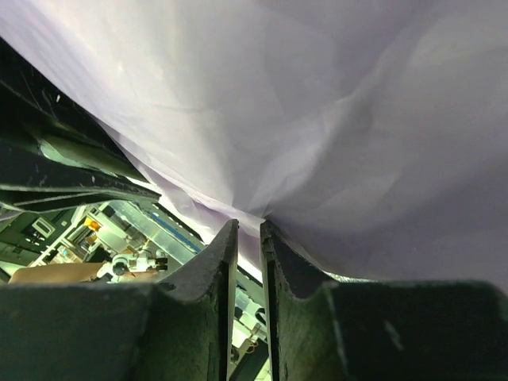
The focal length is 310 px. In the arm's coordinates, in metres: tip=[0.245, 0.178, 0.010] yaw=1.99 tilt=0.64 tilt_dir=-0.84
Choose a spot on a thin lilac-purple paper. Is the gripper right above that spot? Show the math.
Thin lilac-purple paper: at (346, 121)
Going straight down, the gripper lands at: (255, 218)
Gap right in the picture ≈ 0.022 m
Gap up in the picture ≈ 0.076 m
Picture right, in the arm's axes = (cos(yaw), sin(yaw)) = (cos(1.99), sin(1.99)) = (-0.407, 0.913)
Picture up, in the arm's axes = (-sin(yaw), cos(yaw)) = (-0.913, -0.407)
Move = gap right * picture right + gap up * picture up = 0.022 * (-0.407, 0.913) + 0.076 * (-0.913, -0.407) = (-0.078, -0.011) m
Goal = tip + move = (0.245, 0.178) + (-0.078, -0.011) = (0.167, 0.167) m
Distance to move = sqrt((-0.078)^2 + (-0.011)^2) = 0.079 m
Lined up (within 0.02 m)? 0.079 >= 0.02, so no
